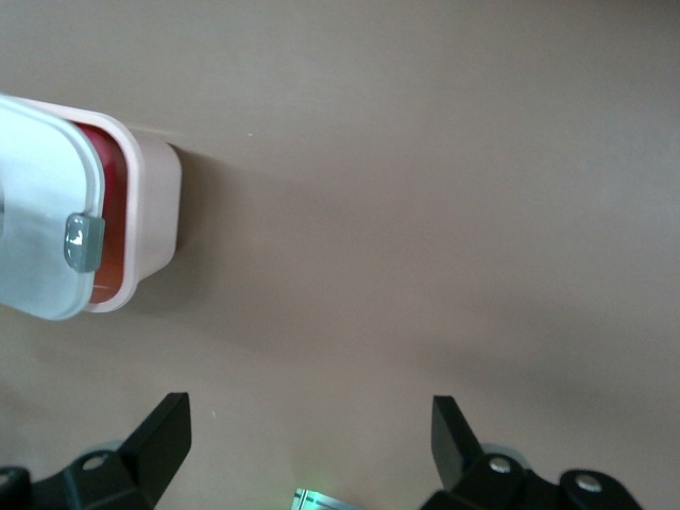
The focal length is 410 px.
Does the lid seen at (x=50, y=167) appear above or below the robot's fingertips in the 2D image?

Above.

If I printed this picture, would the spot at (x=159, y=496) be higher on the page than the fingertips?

No.

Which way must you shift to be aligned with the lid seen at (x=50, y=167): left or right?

left

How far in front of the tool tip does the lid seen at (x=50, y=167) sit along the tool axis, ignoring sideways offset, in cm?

27.7cm forward.

